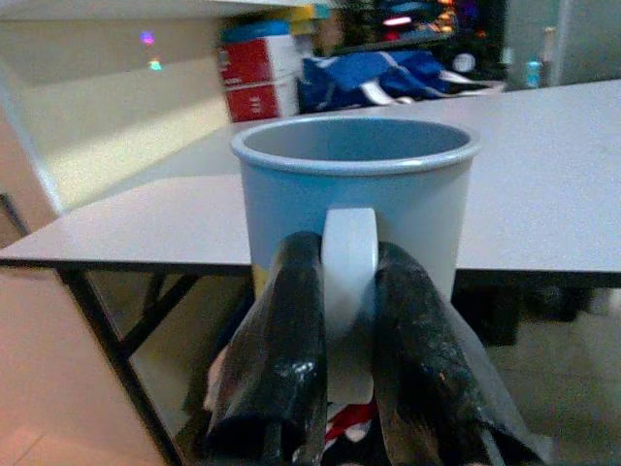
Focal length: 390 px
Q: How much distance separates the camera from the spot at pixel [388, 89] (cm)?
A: Approximately 96.8cm
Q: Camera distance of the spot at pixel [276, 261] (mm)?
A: Approximately 83mm
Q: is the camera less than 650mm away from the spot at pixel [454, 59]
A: No
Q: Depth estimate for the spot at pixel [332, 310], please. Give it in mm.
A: Approximately 78mm
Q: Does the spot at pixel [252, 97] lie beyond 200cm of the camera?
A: No
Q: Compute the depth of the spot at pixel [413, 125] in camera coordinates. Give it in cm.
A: Approximately 14.8cm
